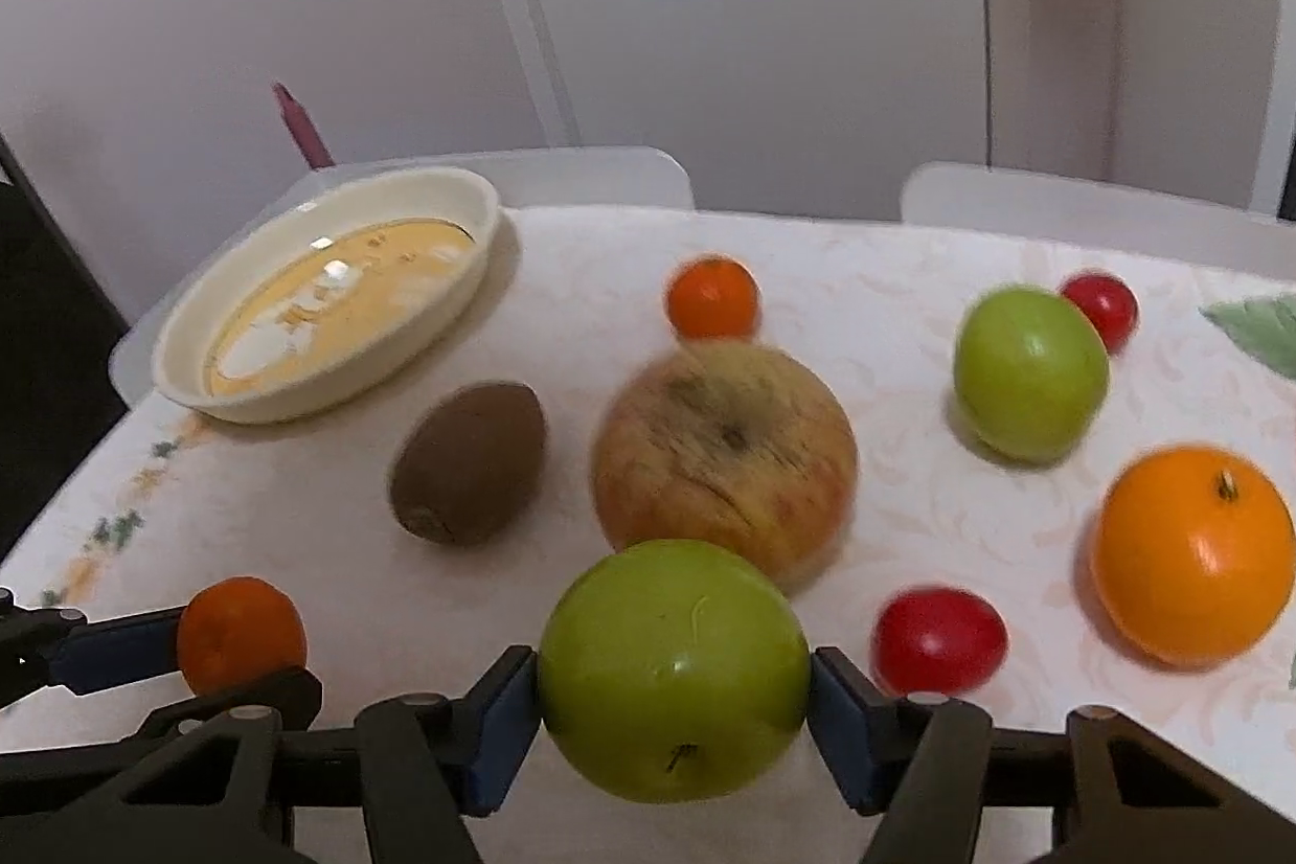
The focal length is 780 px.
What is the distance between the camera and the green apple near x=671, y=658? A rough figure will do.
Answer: ~119 millimetres
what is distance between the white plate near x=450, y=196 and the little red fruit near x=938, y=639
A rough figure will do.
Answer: ~355 millimetres
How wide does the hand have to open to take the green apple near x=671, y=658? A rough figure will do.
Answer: ~45 millimetres
